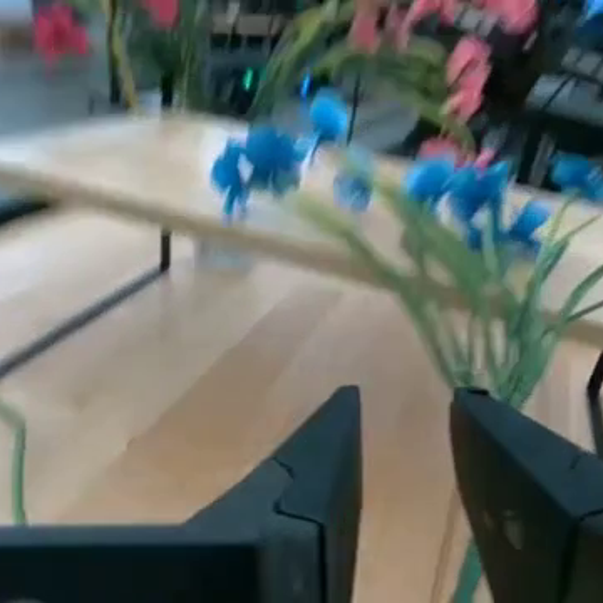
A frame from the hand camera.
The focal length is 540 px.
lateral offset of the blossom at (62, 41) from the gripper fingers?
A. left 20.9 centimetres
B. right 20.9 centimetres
A. left 20.9 centimetres
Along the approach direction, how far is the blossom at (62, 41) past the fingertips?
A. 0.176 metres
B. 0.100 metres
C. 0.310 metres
C. 0.310 metres
